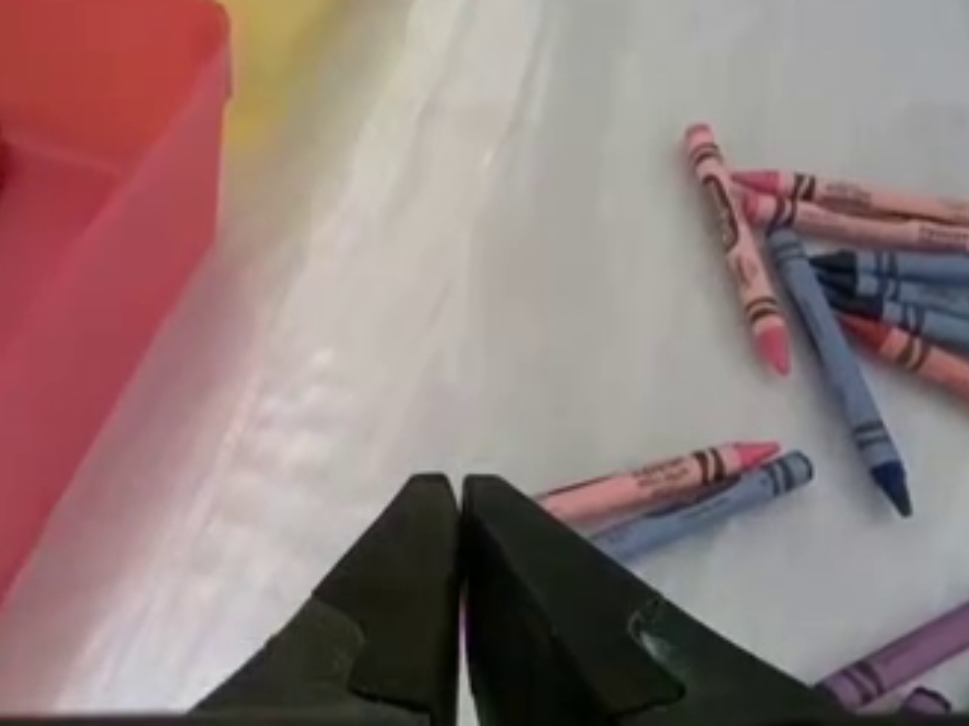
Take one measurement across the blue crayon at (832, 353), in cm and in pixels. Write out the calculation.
Real span ≈ 9.0 cm
Endpoints: (774, 230), (909, 513)
Apparent span = √((909 - 774)² + (513 - 230)²) = 314 px
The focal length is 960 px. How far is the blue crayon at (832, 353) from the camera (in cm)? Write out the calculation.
Depth = focal length · real span / apparent span = 960 · 9.0 / 314 = 27.5 cm
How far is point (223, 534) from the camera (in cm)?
23.0
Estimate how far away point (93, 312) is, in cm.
20.5
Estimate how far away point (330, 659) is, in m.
0.065
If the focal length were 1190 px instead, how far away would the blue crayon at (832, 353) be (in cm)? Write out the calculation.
Depth = focal length · real span / apparent span = 1190 · 9.0 / 314 = 34.1 cm
